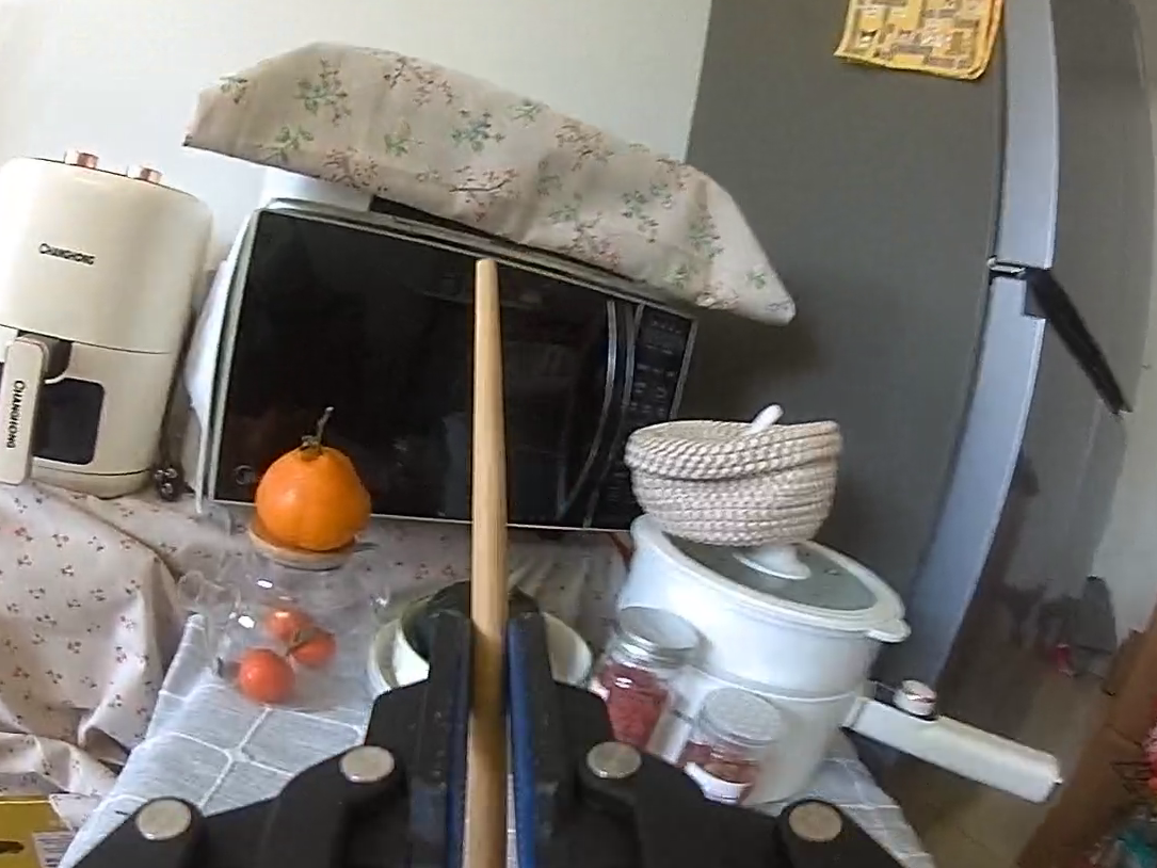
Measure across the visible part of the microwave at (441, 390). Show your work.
Real size ≈ 25.7 cm
Endpoints: (430, 519), (455, 230)
Size in pixels = √((455 - 430)² + (519 - 230)²) = 290 px
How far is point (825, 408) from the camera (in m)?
0.684
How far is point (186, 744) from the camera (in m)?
0.380
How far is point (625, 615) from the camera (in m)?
0.414
